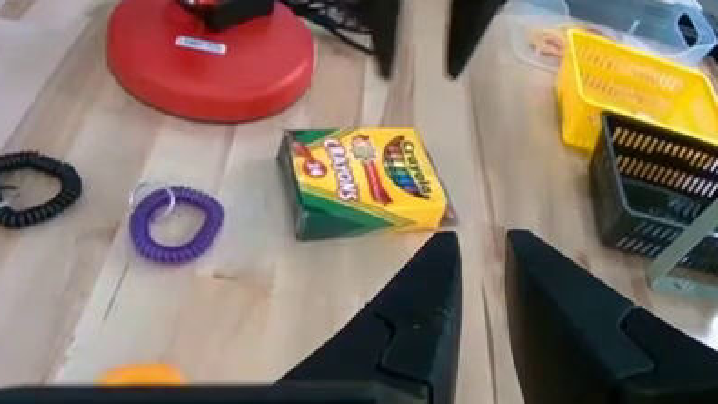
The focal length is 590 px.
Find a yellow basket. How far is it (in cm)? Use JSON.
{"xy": [617, 79], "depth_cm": 58.2}
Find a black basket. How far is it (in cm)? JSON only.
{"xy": [662, 173], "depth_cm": 51.6}
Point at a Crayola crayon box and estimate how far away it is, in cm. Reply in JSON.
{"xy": [362, 186], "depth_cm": 38.2}
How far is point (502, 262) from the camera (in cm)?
41.3
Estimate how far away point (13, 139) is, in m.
0.354
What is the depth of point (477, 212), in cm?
43.7
